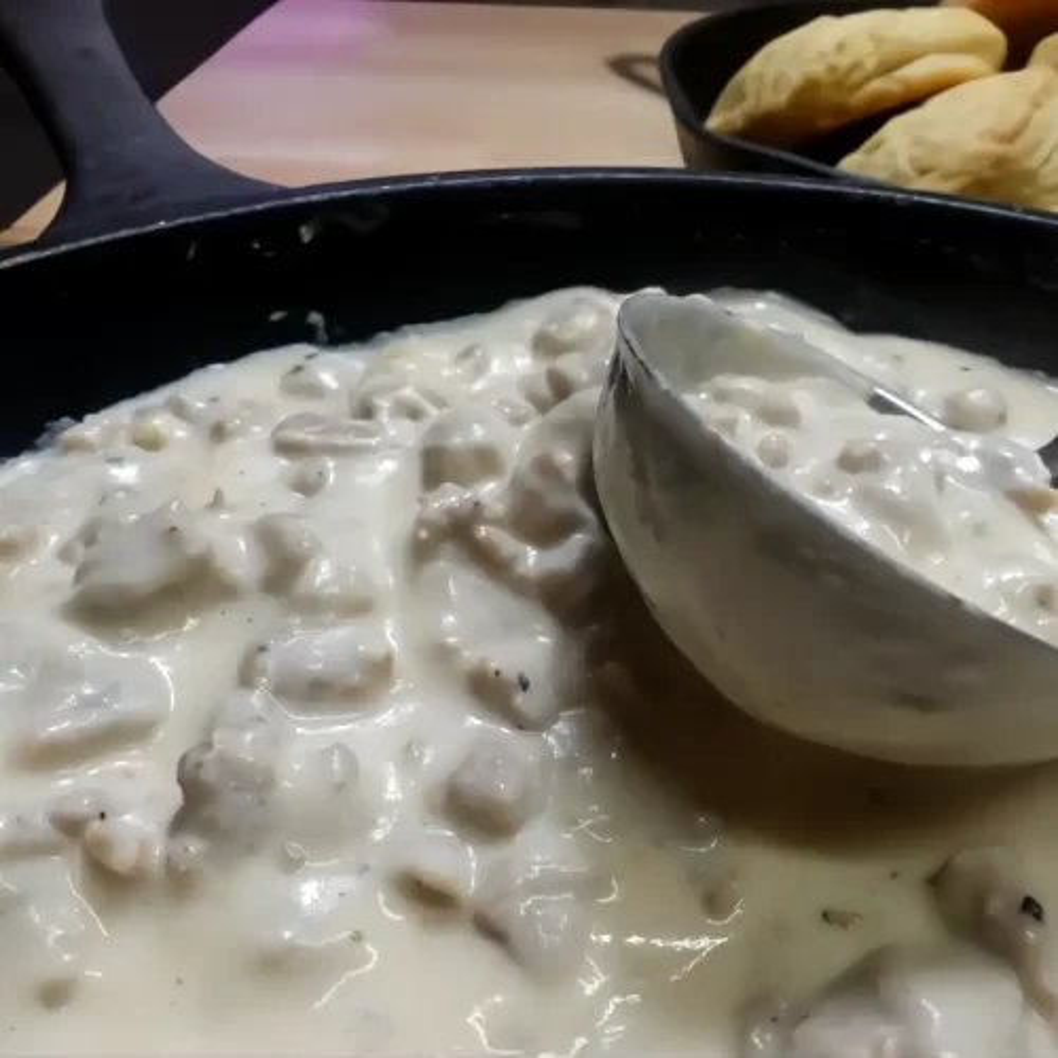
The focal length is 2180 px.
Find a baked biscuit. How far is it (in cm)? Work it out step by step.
Location: (853, 70)
Edges: (709, 115), (999, 30)
Span in pixels = sqrt((999 - 709)**2 + (115 - 30)**2) = 302 px
True span ~ 7.2 cm
Distance from the camera = focal length * true span / span in pixels = 2180 * 7.2 / 302 = 52.0 cm
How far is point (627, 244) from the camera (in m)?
0.461
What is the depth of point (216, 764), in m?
0.355
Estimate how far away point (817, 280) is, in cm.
45.9
